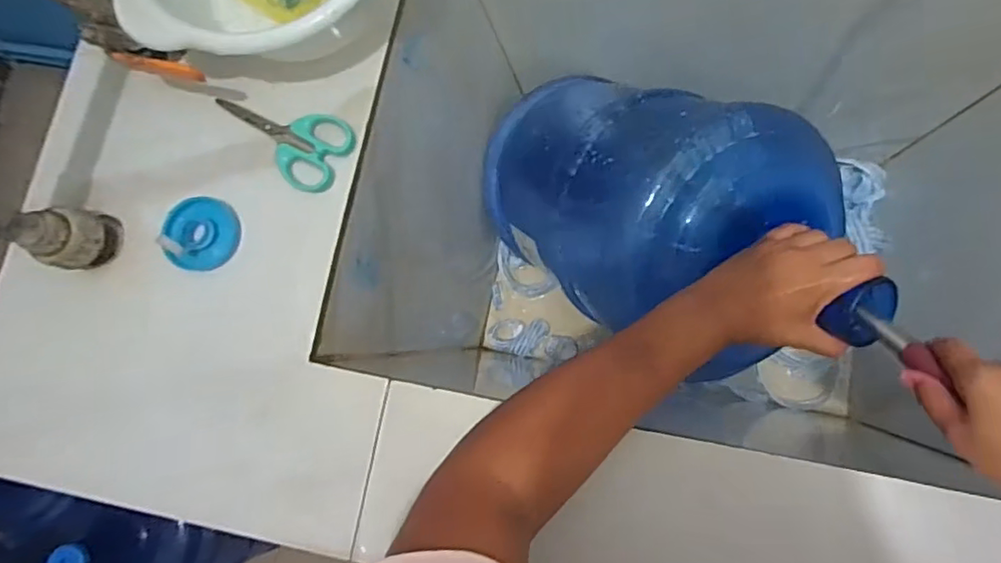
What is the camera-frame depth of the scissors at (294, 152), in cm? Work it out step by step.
Edge pixels: (218, 106), (353, 129)
True size across the view ≈ 10.9 cm
Size in pixels = √((353 - 218)² + (129 - 106)²) = 137 px
Focal length ≈ 580 px
Distance = focal length × true size / size in pixels = 580 × 10.9 / 137 = 46.1 cm
